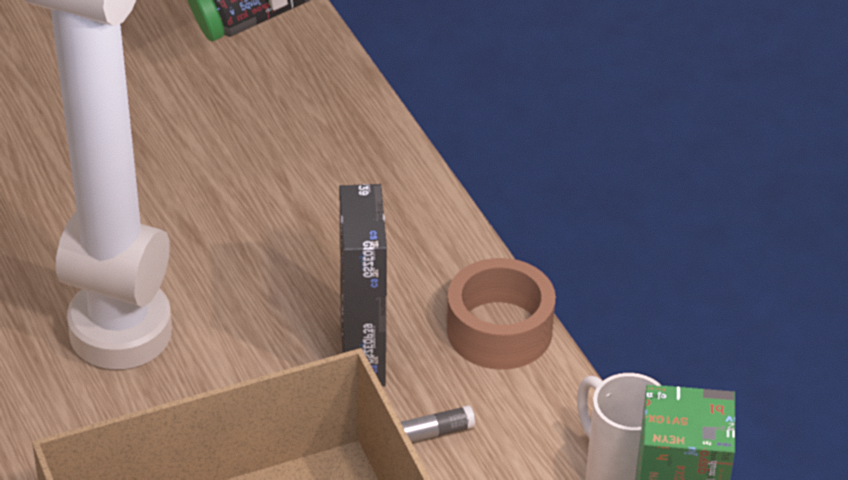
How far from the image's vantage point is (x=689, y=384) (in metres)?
3.27

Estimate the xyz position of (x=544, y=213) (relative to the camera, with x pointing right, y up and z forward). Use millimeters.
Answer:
(174, 38, 3499)

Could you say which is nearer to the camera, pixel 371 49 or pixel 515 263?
pixel 515 263

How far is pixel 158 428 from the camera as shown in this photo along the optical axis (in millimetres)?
2101

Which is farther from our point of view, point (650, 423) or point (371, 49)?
point (371, 49)

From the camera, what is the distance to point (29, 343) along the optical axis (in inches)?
90.68

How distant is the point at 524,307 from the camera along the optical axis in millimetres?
2345

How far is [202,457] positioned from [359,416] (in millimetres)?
148

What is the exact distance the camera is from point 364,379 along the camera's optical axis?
84.23 inches

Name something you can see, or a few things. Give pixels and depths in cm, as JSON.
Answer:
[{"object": "battery", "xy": [439, 423], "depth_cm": 221.4}, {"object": "mug", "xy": [613, 424], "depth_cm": 209.1}]

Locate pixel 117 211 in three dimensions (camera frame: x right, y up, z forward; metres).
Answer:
(-0.274, 0.025, 2.164)

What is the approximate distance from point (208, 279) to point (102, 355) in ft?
0.51

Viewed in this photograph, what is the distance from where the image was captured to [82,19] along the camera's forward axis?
2.00 metres

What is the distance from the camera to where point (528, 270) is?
231.7 centimetres

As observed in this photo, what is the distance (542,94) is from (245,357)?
147.4cm

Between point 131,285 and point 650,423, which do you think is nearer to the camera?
point 650,423

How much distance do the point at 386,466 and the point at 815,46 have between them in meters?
1.83

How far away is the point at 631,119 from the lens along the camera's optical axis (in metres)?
3.65
